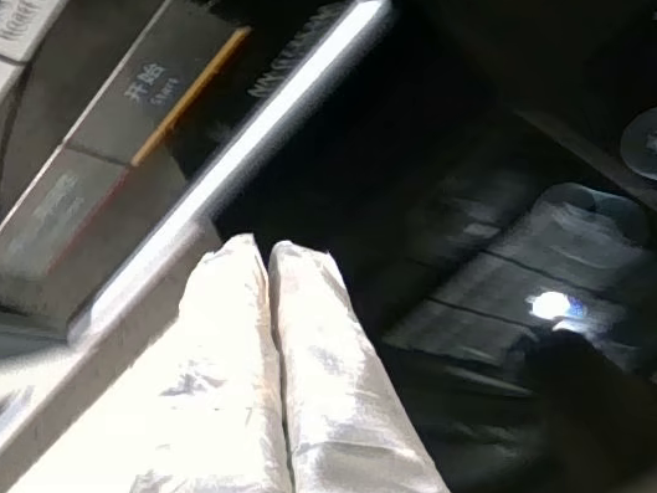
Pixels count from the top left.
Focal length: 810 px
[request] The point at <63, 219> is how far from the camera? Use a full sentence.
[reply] The estimated depth of the point at <63, 219> from the camera is 16.0 cm.
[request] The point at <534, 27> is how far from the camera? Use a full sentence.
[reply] The estimated depth of the point at <534, 27> from the camera is 16.3 cm.
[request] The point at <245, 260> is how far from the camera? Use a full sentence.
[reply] The estimated depth of the point at <245, 260> from the camera is 12.2 cm.
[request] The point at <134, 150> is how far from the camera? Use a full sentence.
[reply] The estimated depth of the point at <134, 150> from the camera is 15.7 cm.
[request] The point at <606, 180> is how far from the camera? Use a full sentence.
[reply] The estimated depth of the point at <606, 180> from the camera is 15.3 cm.
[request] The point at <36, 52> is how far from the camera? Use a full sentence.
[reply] The estimated depth of the point at <36, 52> from the camera is 13.0 cm.
